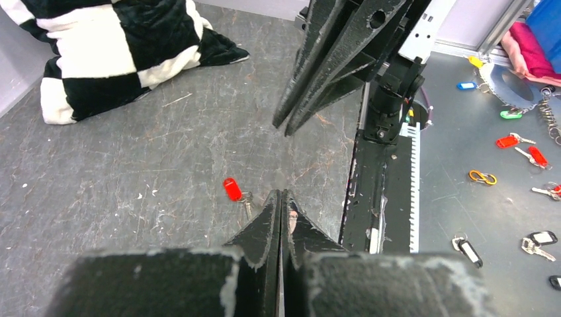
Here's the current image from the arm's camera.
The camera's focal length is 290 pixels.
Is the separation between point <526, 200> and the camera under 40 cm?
No.
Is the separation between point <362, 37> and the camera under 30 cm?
Yes.
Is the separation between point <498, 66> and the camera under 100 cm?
Yes.
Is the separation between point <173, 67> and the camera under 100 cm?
Yes.
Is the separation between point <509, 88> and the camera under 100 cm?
Yes.
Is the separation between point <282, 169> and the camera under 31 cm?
No.
